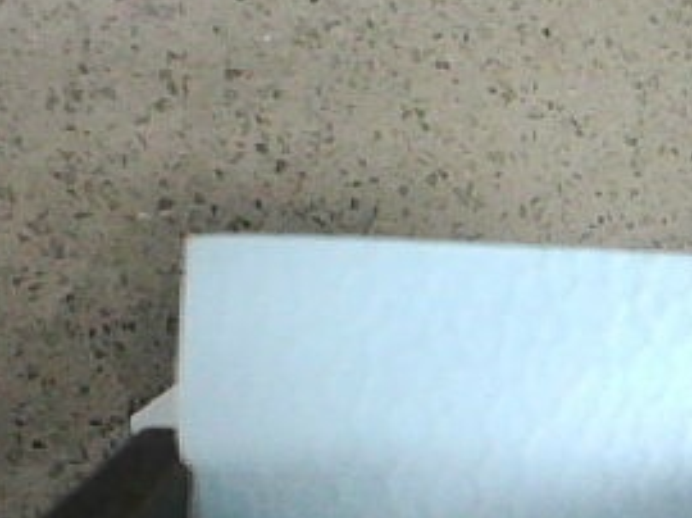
1. I need to know which is nearer the camera, point column 8, row 147 or point column 495, row 329.
1. point column 495, row 329
2. point column 8, row 147
1
2. Depth estimate for point column 567, row 257, please.
1. 191 mm
2. 107 mm
2
3. Depth reading at point column 434, row 316?
1. 442 mm
2. 108 mm
3. 172 mm
4. 276 mm
2
4. How far into the scene is point column 326, row 167, counting from the camera?
1. 122 mm
2. 260 mm
3. 555 mm
4. 1185 mm
2
